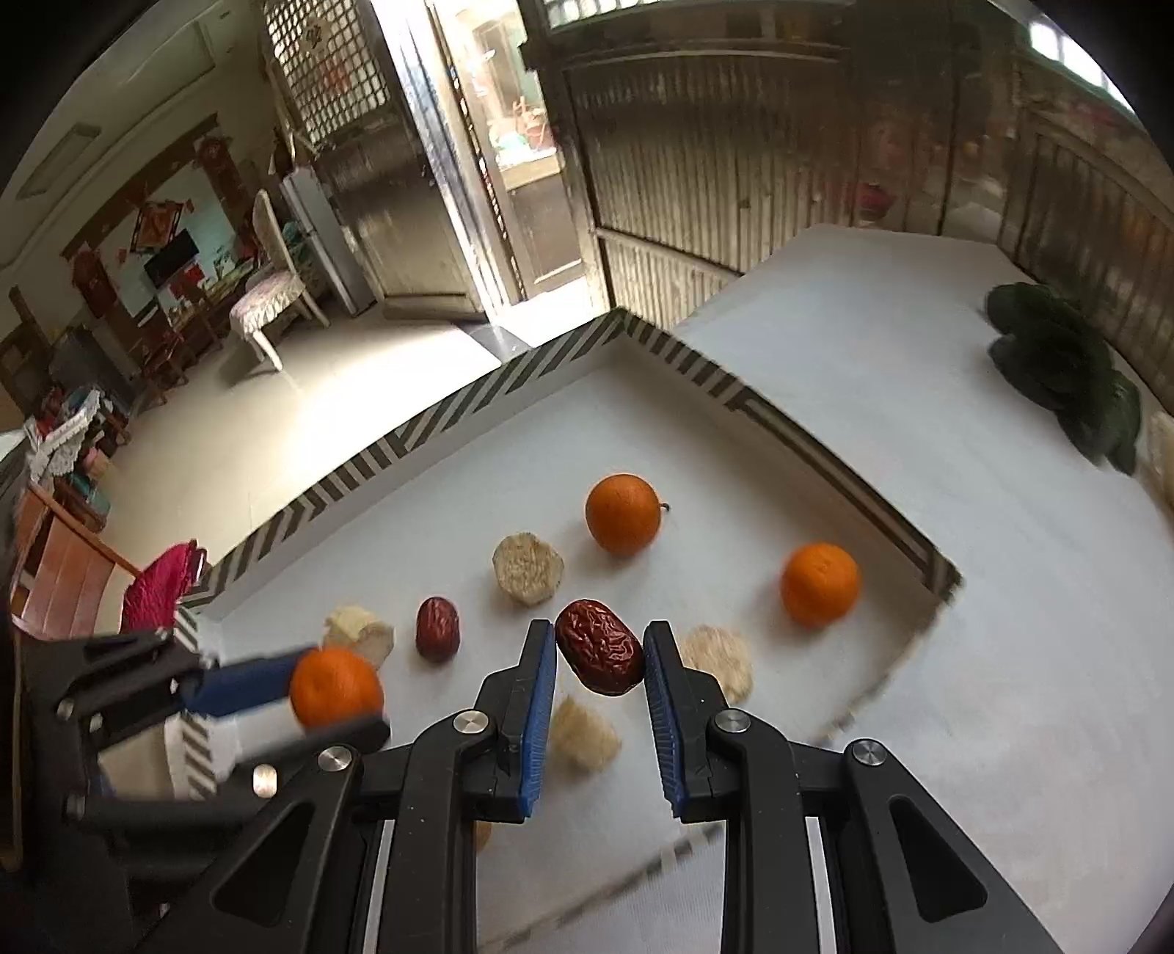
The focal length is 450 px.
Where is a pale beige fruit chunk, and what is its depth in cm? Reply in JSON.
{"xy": [527, 568], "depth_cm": 17.7}
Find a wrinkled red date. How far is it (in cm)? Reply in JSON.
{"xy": [593, 637], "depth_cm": 11.2}
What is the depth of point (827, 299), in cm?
27.7
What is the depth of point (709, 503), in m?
0.198
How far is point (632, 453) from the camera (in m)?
0.222
